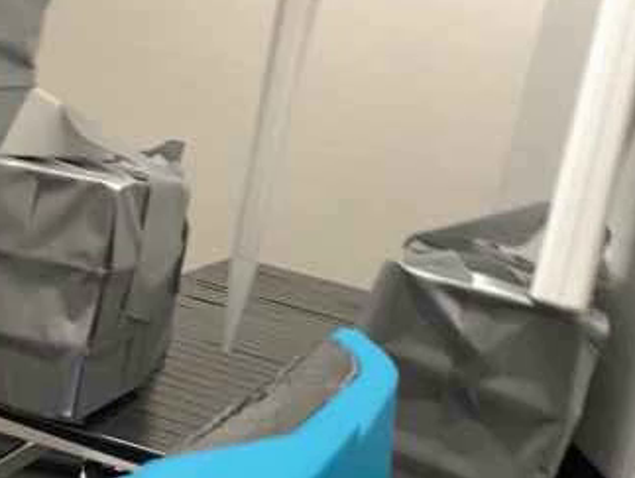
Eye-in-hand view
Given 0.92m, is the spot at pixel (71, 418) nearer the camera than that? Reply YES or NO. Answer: YES.
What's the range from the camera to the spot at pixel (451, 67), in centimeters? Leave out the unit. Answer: 93.6
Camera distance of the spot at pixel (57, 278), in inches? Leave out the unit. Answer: 15.0
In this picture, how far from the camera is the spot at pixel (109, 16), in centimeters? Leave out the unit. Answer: 103.1
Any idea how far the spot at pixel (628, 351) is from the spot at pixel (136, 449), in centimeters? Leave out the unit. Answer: 21.7
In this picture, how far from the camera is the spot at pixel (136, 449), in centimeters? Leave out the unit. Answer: 38.5
